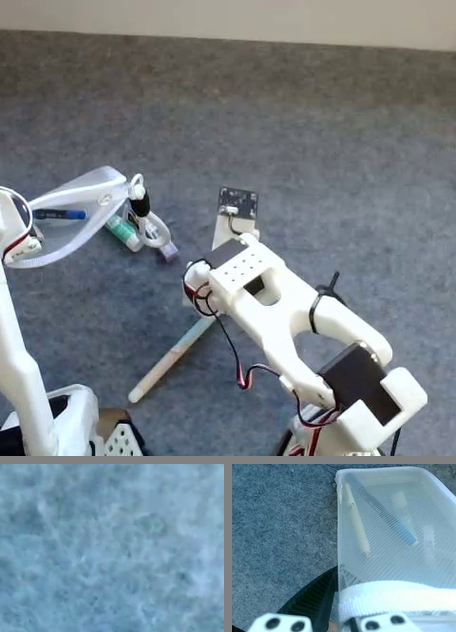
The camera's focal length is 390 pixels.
From the viewpoint of this photo, point <64, 593> is 11.1cm away.
The distance separating point <36, 579> and point <91, 503> is roughly 2.7cm.
The 3D distance between point <210, 607> and point <64, 593> comes to 4.1cm.
By my estimate, point <94, 573> is 10.9cm from the camera.
